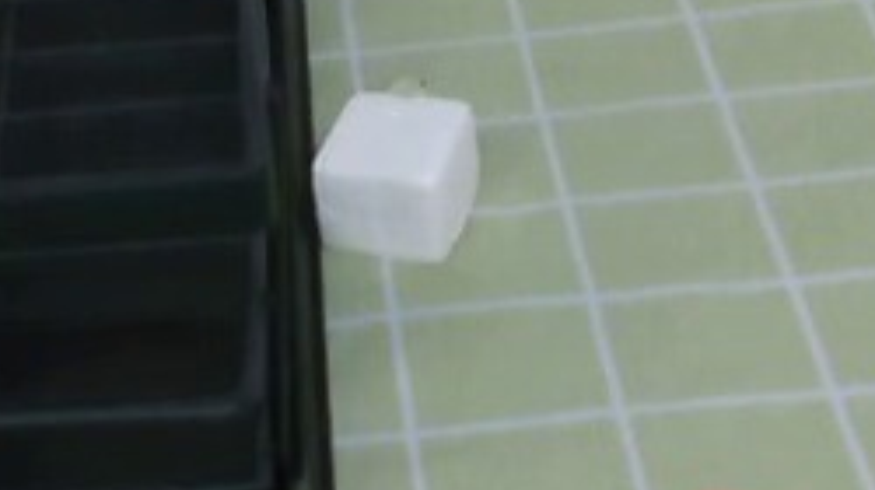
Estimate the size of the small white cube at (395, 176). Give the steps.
Real size ≈ 4.6 cm
Edge pixels: (391, 255), (401, 94)
Size in pixels = sqrt((401 - 391)^2 + (255 - 94)^2) = 161 px
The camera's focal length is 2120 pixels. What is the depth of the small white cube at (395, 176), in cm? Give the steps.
Depth = focal length * real size / size in pixels = 2120 * 4.6 / 161 = 60.6 cm
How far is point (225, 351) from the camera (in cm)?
53.6
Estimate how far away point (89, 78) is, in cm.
62.6
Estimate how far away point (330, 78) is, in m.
0.654
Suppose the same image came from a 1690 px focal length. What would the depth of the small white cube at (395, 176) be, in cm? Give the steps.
Depth = focal length * real size / size in pixels = 1690 * 4.6 / 161 = 48.3 cm
